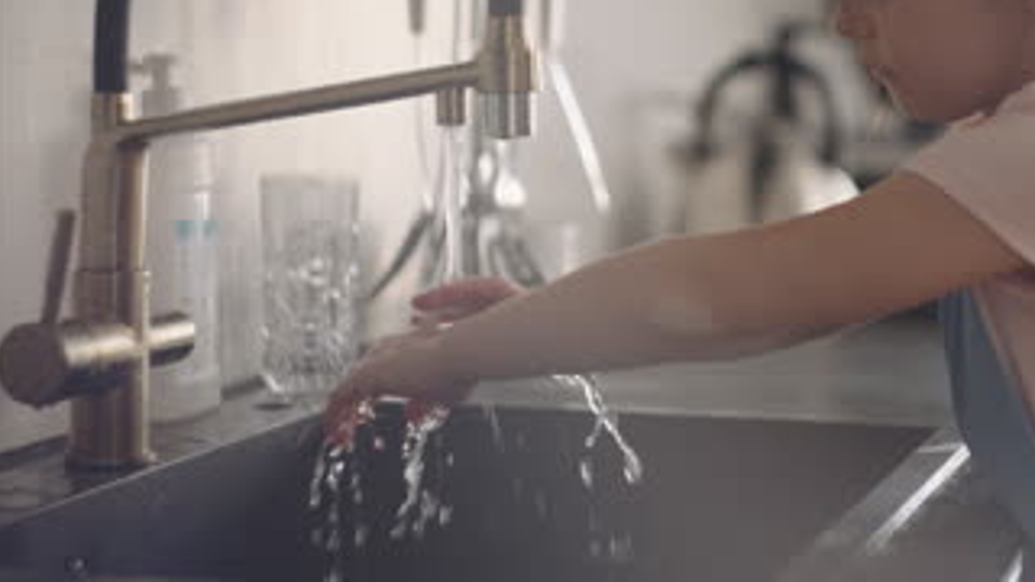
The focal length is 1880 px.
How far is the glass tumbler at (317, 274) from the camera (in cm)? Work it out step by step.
Edge pixels: (311, 174), (311, 395)
Real span ≈ 14.7 cm
Apparent span = 395 − 174 = 221 px
Distance = focal length × real span ÷ apparent span = 1880 × 14.7 ÷ 221 = 125.0 cm
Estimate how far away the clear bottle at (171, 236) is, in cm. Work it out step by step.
Edge pixels: (169, 53), (190, 417)
Real span ≈ 21.4 cm
Apparent span = √((190 − 169)² + (417 − 53)²) = 365 px
Distance = focal length × real span ÷ apparent span = 1880 × 21.4 ÷ 365 = 110.2 cm
